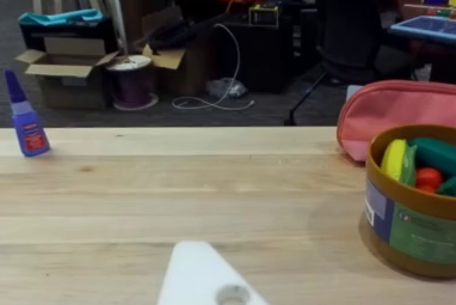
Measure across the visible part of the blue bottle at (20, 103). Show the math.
Real span ≈ 11.4 cm
Endpoints: (9, 70), (37, 155)
Span in pixels = √((37 - 9)² + (155 - 70)²) = 89 px
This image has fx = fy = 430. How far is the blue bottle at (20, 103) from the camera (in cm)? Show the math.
Depth = focal length × real span / span in pixels = 430 × 11.4 / 89 = 55.1 cm
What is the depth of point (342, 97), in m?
3.029
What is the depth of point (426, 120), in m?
0.555
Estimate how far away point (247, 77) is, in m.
3.106
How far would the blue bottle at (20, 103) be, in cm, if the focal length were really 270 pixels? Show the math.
Depth = focal length × real span / span in pixels = 270 × 11.4 / 89 = 34.6 cm
